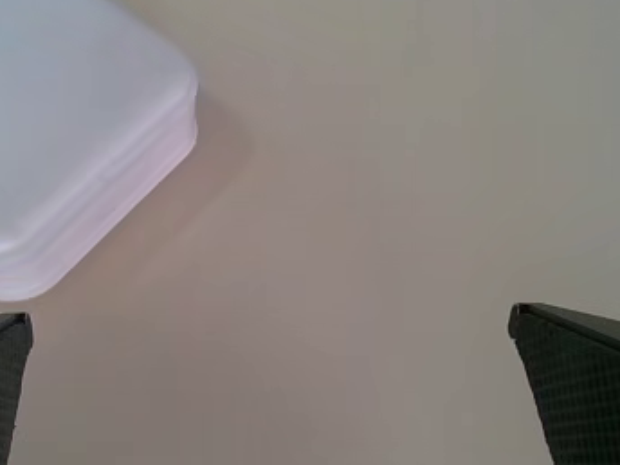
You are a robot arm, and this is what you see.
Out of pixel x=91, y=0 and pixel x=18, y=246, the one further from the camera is pixel x=91, y=0.
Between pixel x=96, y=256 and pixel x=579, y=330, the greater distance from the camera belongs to pixel x=96, y=256.
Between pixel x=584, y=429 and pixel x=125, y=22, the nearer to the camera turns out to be pixel x=584, y=429.
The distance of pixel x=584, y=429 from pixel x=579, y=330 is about 1.2 cm.
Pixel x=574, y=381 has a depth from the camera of 8.9 cm.
